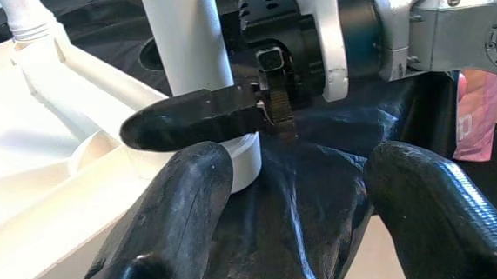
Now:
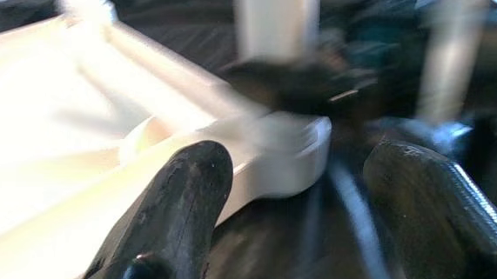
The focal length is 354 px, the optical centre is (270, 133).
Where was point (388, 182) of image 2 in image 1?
on the gripper
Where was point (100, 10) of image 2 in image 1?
[49, 32]
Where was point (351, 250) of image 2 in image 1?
[281, 241]
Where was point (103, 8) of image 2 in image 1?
[51, 29]
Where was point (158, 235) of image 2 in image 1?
on the gripper
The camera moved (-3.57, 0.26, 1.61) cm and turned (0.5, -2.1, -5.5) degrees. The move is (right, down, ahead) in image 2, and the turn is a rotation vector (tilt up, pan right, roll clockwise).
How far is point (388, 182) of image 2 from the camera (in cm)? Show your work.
Match in image 1: it moves with the camera, so can't triangulate
Estimated depth ≈ 8.9 cm
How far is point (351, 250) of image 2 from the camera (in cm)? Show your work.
Match in image 1: (281, 241)
Lens distortion: small
With the camera's turn undone = (281, 241) rotated by (-0.5, 2.1, 5.5) degrees = (283, 246)
Disparity in x = 283 - 351 = -68 px
Pixels from centre = 283 - 270 = 13 px
Depth = (focal length × move right - pixels from centre × move ahead) / disparity = (354 × (-3.57) - 13 × 1.61) / (-68) = (-1263.78 - 20.93) / (-68) = -1284.71 / (-68) = 18.9 cm
